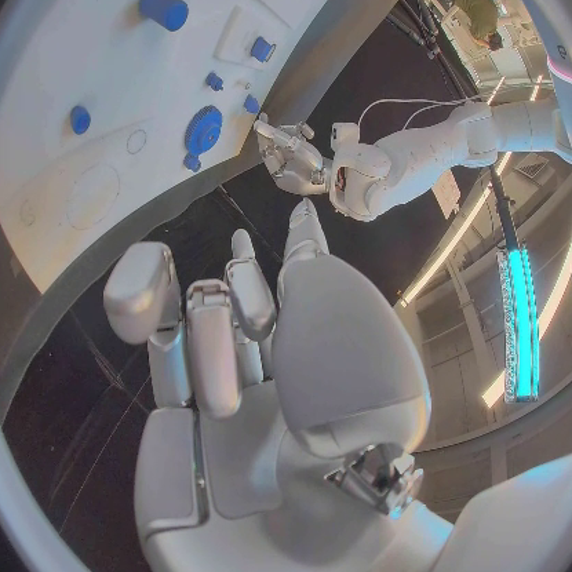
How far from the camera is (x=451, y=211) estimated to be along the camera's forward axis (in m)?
0.872

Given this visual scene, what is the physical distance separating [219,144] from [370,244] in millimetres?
933

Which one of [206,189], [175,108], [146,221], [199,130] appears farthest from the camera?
[206,189]

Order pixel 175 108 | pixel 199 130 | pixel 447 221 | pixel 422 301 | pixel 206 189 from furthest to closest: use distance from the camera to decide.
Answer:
1. pixel 422 301
2. pixel 447 221
3. pixel 206 189
4. pixel 199 130
5. pixel 175 108

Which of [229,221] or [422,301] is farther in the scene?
[422,301]

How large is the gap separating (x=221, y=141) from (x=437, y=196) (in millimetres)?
1201

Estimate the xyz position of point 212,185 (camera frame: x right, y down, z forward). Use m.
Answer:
(-0.165, -0.176, 0.370)

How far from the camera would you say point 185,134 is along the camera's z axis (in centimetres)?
18.4

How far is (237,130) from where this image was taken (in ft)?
0.946

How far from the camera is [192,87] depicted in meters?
0.138

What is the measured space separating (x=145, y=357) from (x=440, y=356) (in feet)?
10.955

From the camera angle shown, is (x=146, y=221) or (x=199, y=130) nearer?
(x=199, y=130)

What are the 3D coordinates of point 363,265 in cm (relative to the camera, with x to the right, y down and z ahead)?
(45.1, -9.3, 102.3)

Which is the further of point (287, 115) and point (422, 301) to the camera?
point (422, 301)

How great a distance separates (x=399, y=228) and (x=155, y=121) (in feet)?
3.740

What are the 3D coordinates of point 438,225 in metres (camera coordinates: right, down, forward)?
(0.969, -0.292, 0.901)

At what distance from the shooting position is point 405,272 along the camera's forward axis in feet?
3.358

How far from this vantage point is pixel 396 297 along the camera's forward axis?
1.077m

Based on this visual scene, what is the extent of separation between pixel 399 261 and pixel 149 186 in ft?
3.912

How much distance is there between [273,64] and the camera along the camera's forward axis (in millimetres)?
205

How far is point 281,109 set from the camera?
0.372 metres

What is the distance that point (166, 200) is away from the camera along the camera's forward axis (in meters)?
0.248

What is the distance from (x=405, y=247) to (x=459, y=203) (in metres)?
0.519
